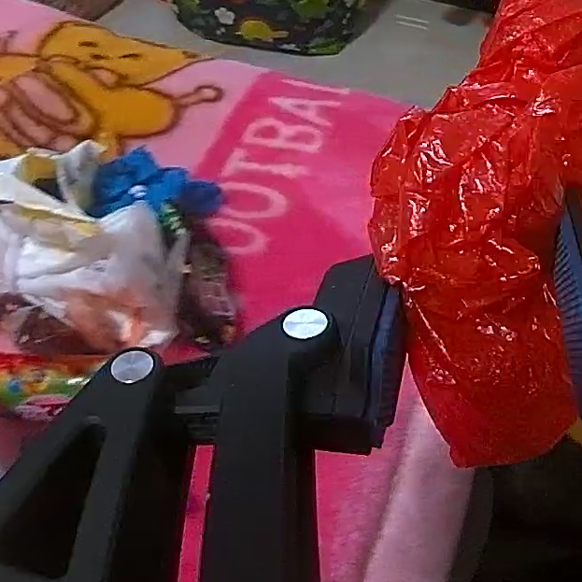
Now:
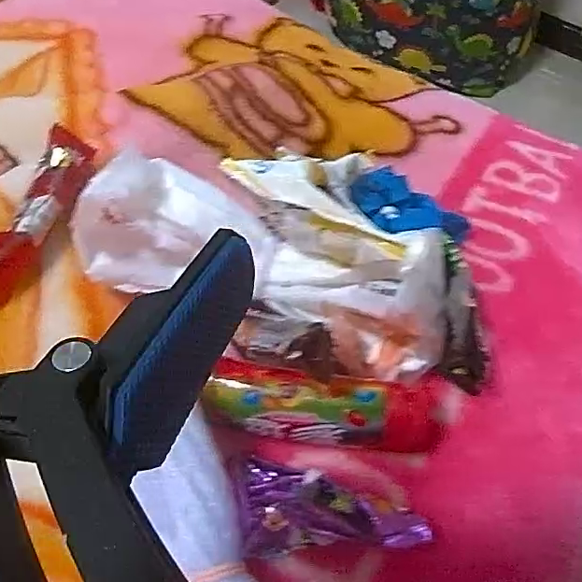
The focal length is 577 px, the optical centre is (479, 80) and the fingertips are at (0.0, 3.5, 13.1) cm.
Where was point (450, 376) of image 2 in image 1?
[196, 345]
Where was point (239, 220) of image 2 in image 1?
out of view
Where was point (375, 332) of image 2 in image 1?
[118, 310]
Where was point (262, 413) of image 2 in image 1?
[26, 399]
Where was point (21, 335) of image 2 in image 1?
out of view
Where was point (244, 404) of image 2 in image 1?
[11, 392]
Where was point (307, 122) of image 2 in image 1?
[76, 119]
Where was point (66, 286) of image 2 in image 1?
out of view
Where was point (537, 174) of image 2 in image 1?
[299, 126]
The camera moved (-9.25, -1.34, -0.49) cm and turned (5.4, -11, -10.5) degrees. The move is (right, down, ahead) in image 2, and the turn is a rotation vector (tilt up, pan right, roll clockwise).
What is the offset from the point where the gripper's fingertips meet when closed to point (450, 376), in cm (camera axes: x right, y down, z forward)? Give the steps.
In image 1: (196, 345)
Lens distortion: too large to triangulate
Estimated depth: about 23.2 cm
Right of the camera: about -1.3 cm
Down from the camera: about 13.2 cm
From the fingertips = (right, down, depth) - fingertips = (-1.3, 13.2, 23.2) - (0.0, 3.5, 13.1) = (-1.3, 9.7, 10.1) cm
Between the fingers? no
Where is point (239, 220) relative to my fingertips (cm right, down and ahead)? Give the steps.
In image 1: out of view, so can't triangulate
Estimated depth: about 21.4 cm
Right of the camera: about -9.7 cm
Down from the camera: about 5.7 cm
From the fingertips = (right, down, depth) - fingertips = (-9.7, 5.7, 21.4) - (0.0, 3.5, 13.1) = (-9.7, 2.2, 8.3) cm
Between the fingers? no
